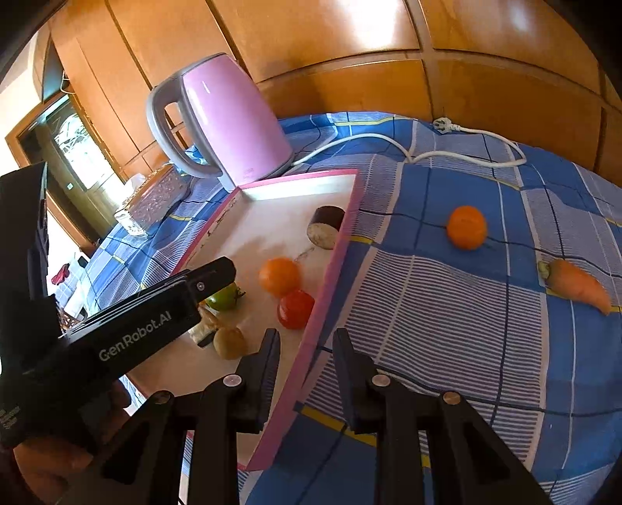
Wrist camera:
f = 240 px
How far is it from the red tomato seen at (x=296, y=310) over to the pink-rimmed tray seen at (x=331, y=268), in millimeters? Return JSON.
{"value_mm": 40}

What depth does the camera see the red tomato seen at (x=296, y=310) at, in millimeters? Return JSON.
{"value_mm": 174}

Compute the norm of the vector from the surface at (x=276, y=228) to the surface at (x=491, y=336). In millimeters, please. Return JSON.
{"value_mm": 245}

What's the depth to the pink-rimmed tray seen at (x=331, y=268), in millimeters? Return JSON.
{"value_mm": 178}

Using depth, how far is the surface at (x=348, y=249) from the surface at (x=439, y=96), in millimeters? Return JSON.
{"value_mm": 354}

